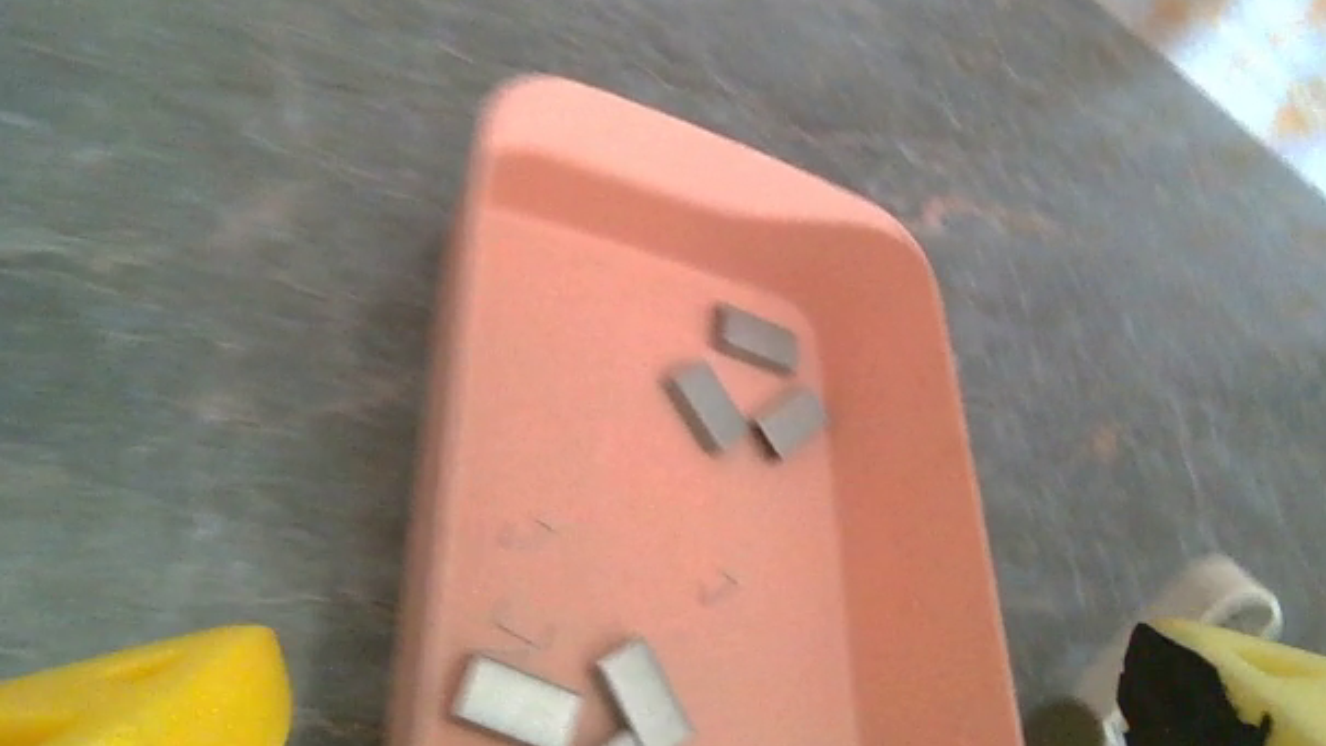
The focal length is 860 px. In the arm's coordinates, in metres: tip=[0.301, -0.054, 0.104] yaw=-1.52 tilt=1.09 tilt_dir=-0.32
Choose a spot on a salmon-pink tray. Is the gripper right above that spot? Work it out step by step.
Salmon-pink tray: at (876, 283)
Spot straight below the gripper: (424, 740)
Error right in the image: about 0.103 m
Error up in the image: about 0.124 m
Image right, in the arm's axes = (cos(yaw), sin(yaw)) = (cos(-1.52), sin(-1.52)) = (0.051, -0.999)
Image up, in the arm's axes = (-sin(yaw), cos(yaw)) = (0.999, 0.051)
Move = error right * image right + error up * image up = 0.103 * (0.051, -0.999) + 0.124 * (0.999, 0.051) = (0.129, -0.097) m
New position = tip + move = (0.301, -0.054) + (0.129, -0.097) = (0.430, -0.151) m
Length of the move = sqrt(0.129^2 + (-0.097)^2) = 0.161 m
Lined up (within 0.02 m)? 0.161 >= 0.02, so no
